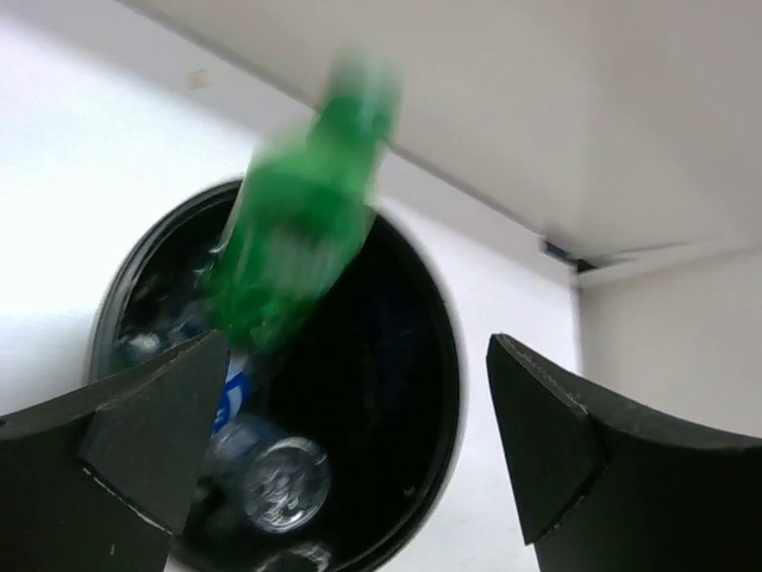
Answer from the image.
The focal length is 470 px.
### Looking at this frame, how far are the fingertips from the bin @ 447,359? No need to be exact.
roughly 21 cm

